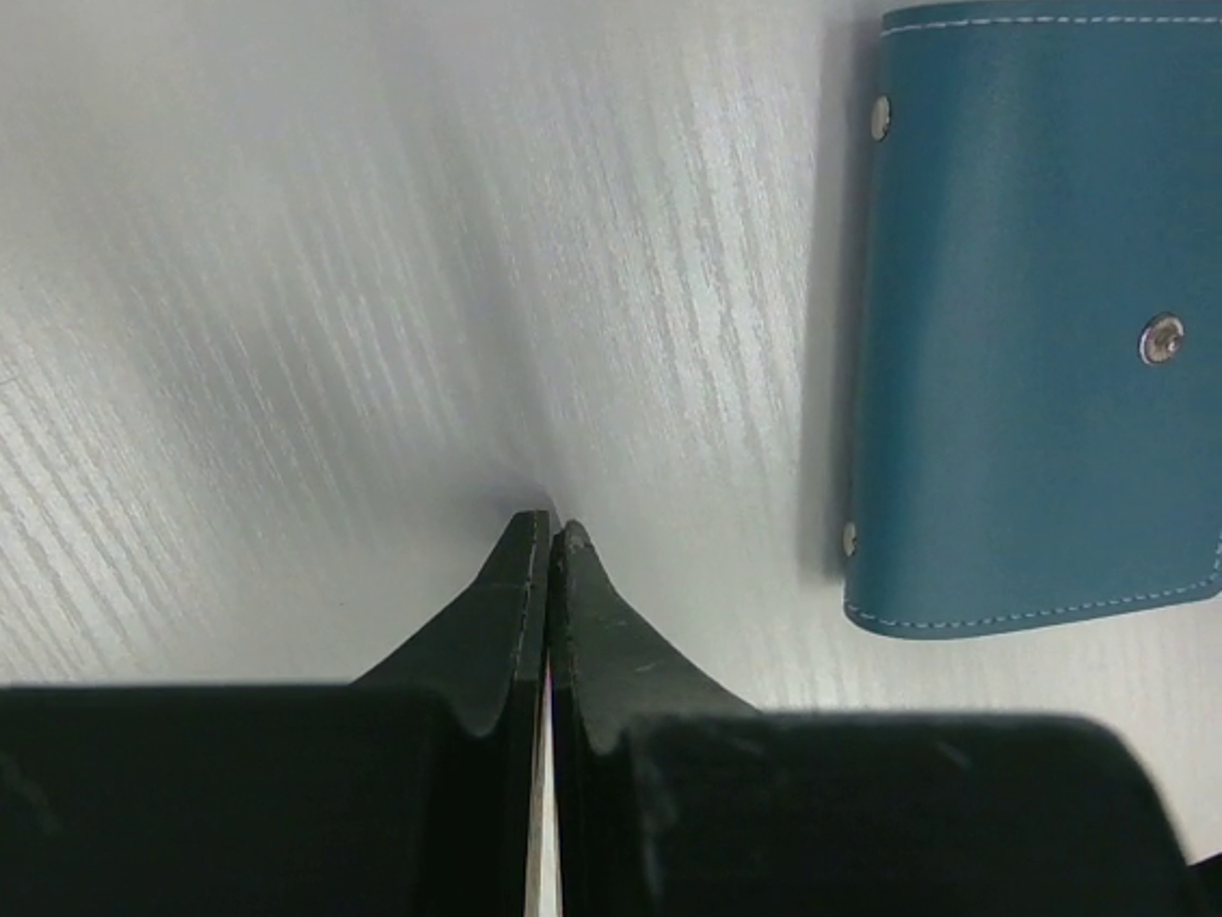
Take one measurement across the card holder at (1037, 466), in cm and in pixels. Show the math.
Real size ≈ 10.5 cm
Edge pixels: (1033, 1), (1033, 626)
Apparent size = 626 - 1 = 625 px
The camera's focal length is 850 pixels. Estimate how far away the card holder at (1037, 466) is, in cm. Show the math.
Depth = focal length · real size / apparent size = 850 · 10.5 / 625 = 14.3 cm
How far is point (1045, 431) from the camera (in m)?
0.14
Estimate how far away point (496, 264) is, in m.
0.14
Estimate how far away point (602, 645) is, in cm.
8.9
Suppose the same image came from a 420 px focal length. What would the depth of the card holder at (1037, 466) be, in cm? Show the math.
Depth = focal length · real size / apparent size = 420 · 10.5 / 625 = 7.1 cm
